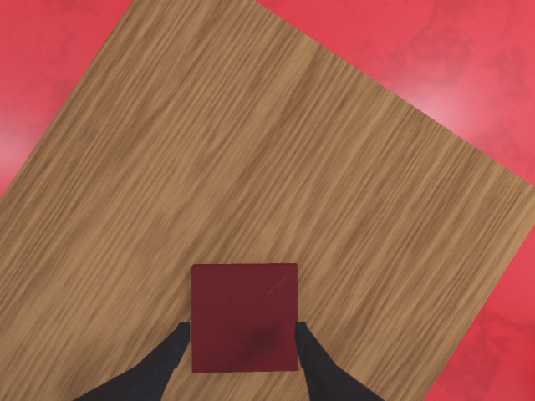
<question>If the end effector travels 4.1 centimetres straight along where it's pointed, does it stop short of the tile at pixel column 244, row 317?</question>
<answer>No.</answer>
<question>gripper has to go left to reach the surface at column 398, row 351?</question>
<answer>No.</answer>
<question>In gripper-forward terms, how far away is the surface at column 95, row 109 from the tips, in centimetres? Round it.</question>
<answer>Approx. 3 centimetres.</answer>
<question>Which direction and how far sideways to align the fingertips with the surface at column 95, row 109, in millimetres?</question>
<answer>Left by 95 millimetres.</answer>
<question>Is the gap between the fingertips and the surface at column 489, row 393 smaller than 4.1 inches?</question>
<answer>No.</answer>
